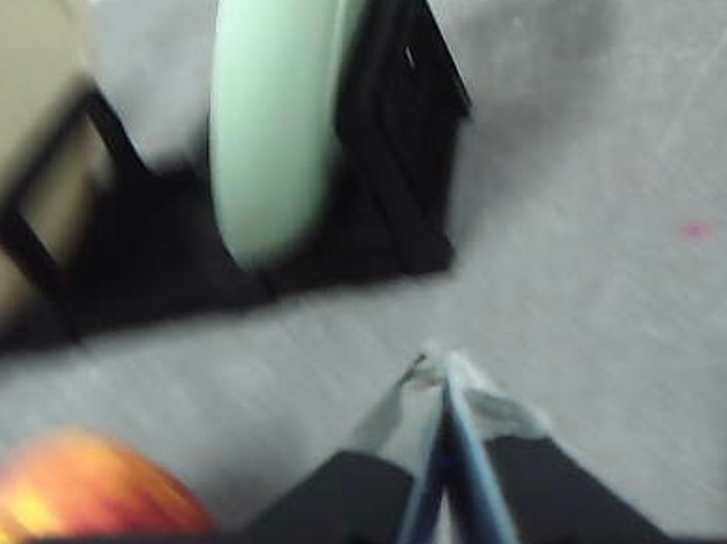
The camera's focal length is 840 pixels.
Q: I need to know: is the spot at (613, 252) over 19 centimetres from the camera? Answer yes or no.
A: yes
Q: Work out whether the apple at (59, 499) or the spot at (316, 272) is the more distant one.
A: the spot at (316, 272)
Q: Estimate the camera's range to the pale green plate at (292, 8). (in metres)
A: about 0.238 metres
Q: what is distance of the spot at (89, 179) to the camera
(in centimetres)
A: about 43.9 centimetres
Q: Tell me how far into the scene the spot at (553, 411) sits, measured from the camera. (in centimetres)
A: about 26.2 centimetres
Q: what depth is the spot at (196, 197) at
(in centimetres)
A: about 45.3 centimetres
